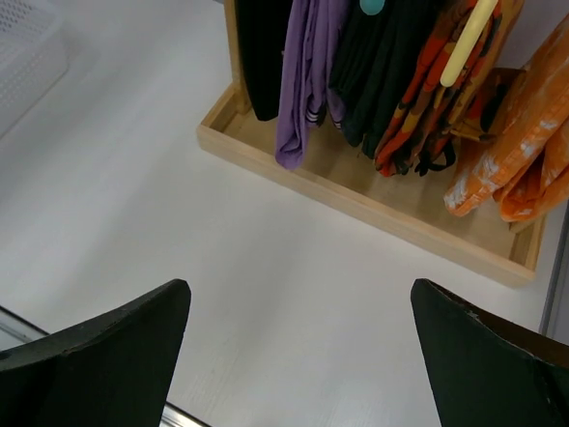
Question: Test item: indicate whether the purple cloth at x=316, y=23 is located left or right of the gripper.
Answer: I'm going with right.

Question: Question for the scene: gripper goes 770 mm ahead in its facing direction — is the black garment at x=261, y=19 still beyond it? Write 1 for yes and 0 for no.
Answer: 0

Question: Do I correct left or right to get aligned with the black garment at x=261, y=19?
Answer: For the black garment at x=261, y=19, it's left.

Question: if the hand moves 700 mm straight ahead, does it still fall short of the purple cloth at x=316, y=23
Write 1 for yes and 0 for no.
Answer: 0

